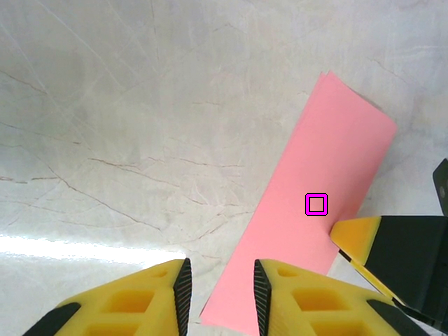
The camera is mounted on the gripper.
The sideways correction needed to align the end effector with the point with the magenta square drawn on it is 7.7 centimetres to the right.
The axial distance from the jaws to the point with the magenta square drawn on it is 11.8 centimetres.
